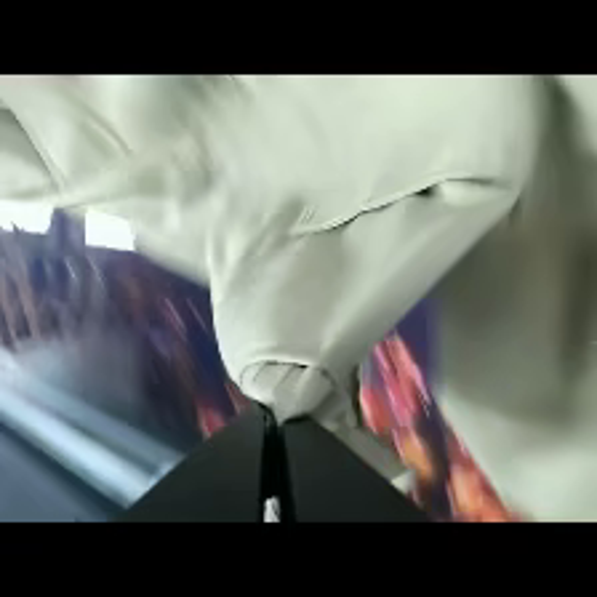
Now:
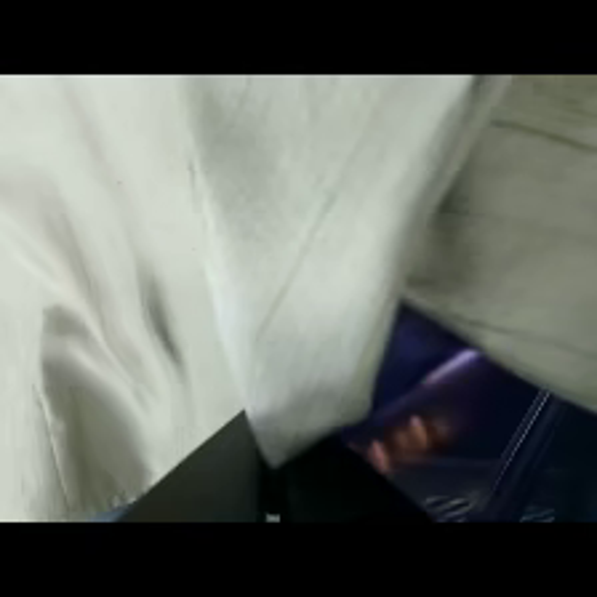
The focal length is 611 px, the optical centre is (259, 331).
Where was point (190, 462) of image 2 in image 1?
on the gripper
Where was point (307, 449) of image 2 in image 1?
on the gripper
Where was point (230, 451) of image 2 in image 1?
on the gripper
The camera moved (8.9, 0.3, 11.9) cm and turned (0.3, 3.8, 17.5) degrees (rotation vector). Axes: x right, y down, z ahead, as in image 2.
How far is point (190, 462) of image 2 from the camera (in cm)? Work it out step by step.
Same point in image 1: it moves with the camera, so can't triangulate
Estimated depth ≈ 12.0 cm
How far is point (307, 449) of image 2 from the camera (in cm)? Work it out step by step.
Same point in image 1: it moves with the camera, so can't triangulate
Estimated depth ≈ 12.8 cm
